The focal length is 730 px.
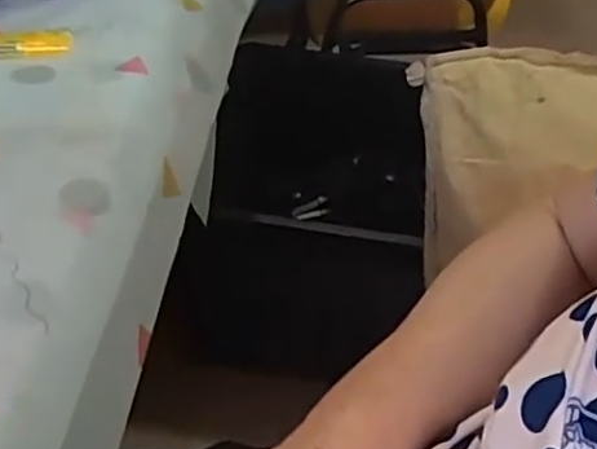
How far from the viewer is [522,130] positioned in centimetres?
66.6

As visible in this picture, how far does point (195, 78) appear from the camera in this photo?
635mm

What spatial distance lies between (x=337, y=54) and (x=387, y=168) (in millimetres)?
197

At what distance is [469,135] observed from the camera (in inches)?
26.60

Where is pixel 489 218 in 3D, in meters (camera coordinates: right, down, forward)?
(0.184, -0.007, 0.695)

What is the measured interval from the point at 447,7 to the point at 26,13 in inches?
28.53

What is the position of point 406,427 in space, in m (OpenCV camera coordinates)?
(0.045, 0.083, 0.305)

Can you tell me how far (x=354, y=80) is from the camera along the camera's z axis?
43.39 inches

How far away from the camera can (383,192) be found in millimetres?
1133

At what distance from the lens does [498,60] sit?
0.681 m

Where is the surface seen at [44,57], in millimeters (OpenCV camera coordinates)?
(-198, -131, 573)

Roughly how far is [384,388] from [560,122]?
1.432ft

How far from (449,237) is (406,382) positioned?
0.405m

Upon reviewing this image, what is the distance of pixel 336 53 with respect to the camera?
1141 millimetres

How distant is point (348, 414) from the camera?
0.967 ft

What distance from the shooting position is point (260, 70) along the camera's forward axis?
107.8 centimetres

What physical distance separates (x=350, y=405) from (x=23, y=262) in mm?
219
